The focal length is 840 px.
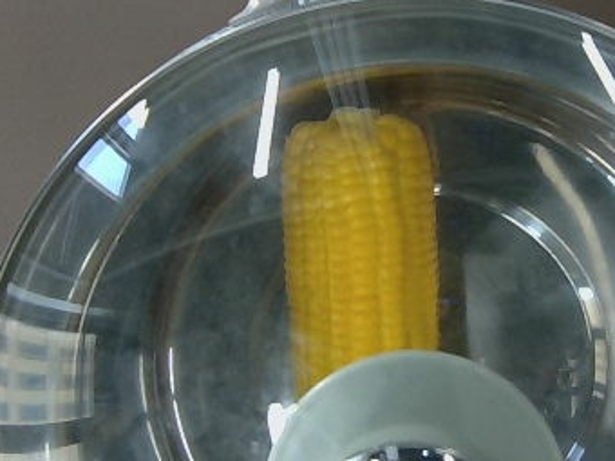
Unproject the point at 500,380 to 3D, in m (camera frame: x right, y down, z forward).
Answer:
(0.044, 0.034, 0.190)

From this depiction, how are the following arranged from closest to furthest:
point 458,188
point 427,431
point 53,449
point 427,431
point 53,449
point 458,188

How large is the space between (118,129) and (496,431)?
12.7 centimetres

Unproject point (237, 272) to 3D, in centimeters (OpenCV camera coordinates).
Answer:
(-2.4, 1.4, 29.7)

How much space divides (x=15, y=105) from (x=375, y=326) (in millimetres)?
203

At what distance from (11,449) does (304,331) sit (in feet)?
0.288

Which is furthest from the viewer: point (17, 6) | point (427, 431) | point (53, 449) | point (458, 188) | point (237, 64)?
point (17, 6)

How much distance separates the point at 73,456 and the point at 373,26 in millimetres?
152

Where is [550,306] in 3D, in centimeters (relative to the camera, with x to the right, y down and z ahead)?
(8.9, 2.8, 30.3)

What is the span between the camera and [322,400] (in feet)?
0.615

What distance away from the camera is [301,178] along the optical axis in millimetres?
263

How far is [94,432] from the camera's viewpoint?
266 millimetres

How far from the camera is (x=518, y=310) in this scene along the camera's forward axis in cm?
30.8

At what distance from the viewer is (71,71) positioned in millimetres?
366

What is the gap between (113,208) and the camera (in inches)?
9.70

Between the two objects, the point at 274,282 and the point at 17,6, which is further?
the point at 17,6

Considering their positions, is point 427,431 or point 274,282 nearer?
point 427,431

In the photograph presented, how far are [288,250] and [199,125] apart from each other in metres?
0.055

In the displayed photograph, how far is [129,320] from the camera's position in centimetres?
27.1

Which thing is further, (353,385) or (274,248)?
(274,248)

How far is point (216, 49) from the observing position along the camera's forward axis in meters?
0.220

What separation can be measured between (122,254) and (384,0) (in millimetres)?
110

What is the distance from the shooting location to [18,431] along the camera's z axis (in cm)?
24.6
